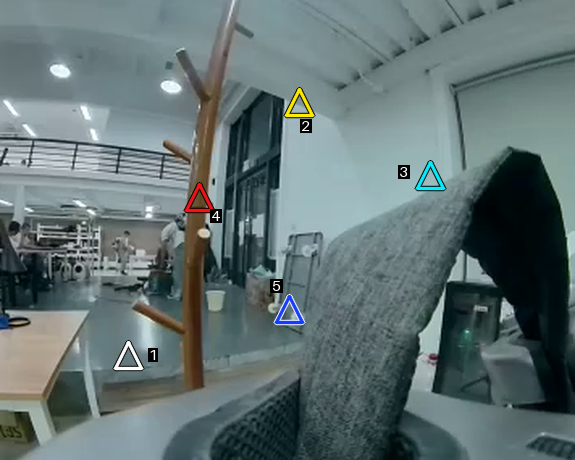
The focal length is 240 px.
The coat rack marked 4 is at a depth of 39 centimetres.
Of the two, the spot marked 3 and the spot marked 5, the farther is the spot marked 5.
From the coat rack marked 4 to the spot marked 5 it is 261 centimetres.
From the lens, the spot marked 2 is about 242 centimetres away.
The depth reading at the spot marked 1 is 171 centimetres.
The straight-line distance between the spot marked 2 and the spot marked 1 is 287 centimetres.
